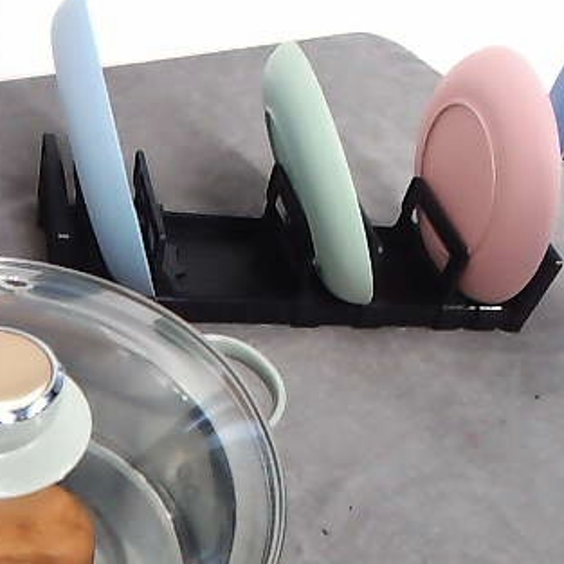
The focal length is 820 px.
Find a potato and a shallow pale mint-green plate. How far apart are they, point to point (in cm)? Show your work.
Potato: at (27, 546), depth: about 35.2 cm
Shallow pale mint-green plate: at (303, 132), depth: about 54.4 cm
Difference across the image: about 26.5 cm
Depth difference = 54.4 - 35.2 = 19.2 cm
Total distance = sqrt(difference across the image^2 + depth difference^2) = sqrt(26.5^2 + 19.2^2) = 32.7 cm
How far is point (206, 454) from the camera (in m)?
0.40
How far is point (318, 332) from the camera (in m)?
0.66
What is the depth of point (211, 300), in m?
0.62
